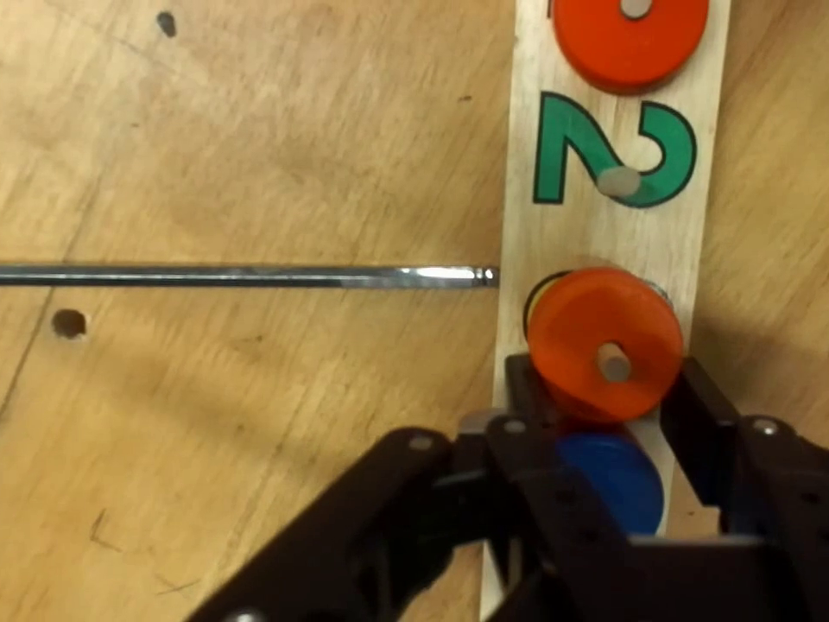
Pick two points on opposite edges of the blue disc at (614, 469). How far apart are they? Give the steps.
Actual size ≈ 2.9 cm
Endpoints: (582, 432), (660, 522)
Apparent size = √((660 - 582)² + (522 - 432)²) = 119 px
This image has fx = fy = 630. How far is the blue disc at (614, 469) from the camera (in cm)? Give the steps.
Depth = focal length × actual size / apparent size = 630 × 2.9 / 119 = 15.4 cm
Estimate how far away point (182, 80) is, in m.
0.17
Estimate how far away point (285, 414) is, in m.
0.19
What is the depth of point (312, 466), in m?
0.20
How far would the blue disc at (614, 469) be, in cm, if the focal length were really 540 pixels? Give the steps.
Depth = focal length × actual size / apparent size = 540 × 2.9 / 119 = 13.2 cm
